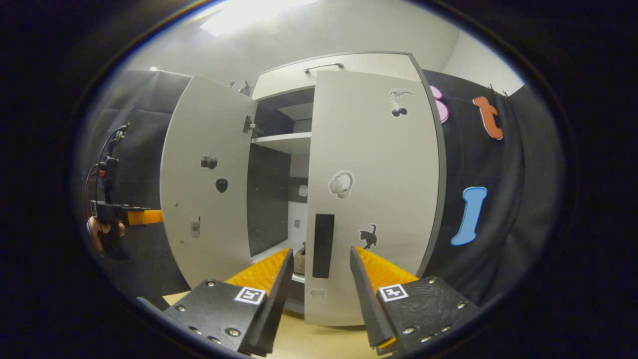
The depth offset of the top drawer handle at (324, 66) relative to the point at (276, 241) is -26.4cm.
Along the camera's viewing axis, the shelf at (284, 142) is 46.3cm out.
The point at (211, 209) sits 32.1cm from the camera.
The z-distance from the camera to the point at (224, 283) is 6.6cm.
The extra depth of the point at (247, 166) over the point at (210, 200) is 11.7cm.
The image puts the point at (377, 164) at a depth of 24.6cm.
